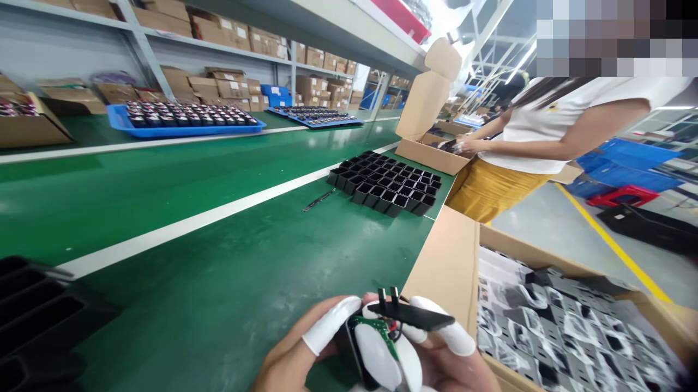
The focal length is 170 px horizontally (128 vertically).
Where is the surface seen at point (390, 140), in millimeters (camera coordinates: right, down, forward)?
(489, -798, 1886)

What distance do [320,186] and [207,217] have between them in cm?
26.0

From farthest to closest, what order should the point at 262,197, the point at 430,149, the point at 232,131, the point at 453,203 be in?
the point at 453,203
the point at 430,149
the point at 232,131
the point at 262,197

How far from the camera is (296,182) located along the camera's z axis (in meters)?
0.47

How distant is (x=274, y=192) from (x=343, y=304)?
34.5 cm

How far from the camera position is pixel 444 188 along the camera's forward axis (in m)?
0.64

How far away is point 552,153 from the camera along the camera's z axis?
580 mm

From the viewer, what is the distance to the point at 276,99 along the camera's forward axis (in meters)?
2.85

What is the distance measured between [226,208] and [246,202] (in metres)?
0.04

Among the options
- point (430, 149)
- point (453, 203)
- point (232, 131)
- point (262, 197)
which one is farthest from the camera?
point (453, 203)

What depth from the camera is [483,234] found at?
0.59 meters

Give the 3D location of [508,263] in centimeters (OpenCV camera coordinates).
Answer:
(54.8, 30.6, 57.4)

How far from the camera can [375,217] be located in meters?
0.42

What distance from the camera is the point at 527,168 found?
64.2 cm

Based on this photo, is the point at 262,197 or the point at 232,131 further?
the point at 232,131

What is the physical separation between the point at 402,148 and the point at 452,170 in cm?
25.2

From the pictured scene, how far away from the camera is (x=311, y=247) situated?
1.036ft

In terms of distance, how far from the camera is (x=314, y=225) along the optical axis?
0.36 meters

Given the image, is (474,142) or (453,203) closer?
(474,142)

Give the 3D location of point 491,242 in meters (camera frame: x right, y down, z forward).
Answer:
(0.509, 0.222, 0.596)

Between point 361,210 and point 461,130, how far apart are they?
1.63 m

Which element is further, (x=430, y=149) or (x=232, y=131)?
(x=430, y=149)

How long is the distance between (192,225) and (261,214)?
4.46 inches
